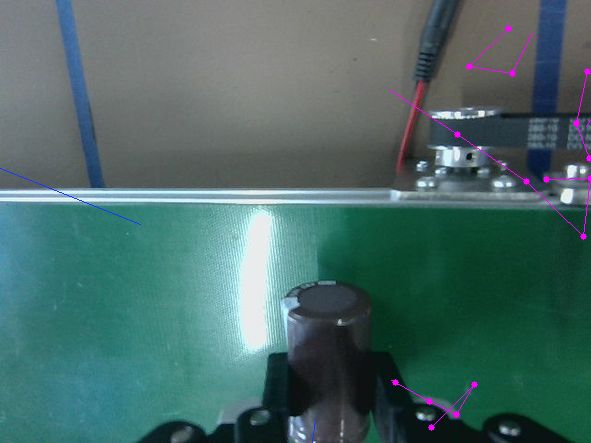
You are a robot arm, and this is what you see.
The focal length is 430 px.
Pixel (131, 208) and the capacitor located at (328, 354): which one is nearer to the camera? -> Should be the capacitor located at (328, 354).
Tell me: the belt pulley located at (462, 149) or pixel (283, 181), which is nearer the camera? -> The belt pulley located at (462, 149), by the look of it.
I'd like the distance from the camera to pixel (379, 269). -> The depth is 15.7 cm.
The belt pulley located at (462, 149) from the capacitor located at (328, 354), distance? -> About 9.1 cm, straight-line.
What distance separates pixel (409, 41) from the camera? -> About 19.4 cm.
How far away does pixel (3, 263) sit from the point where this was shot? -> It's about 21.2 cm away.
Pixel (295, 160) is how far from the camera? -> About 22.4 cm from the camera.
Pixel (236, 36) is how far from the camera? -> Depth: 21.4 cm.
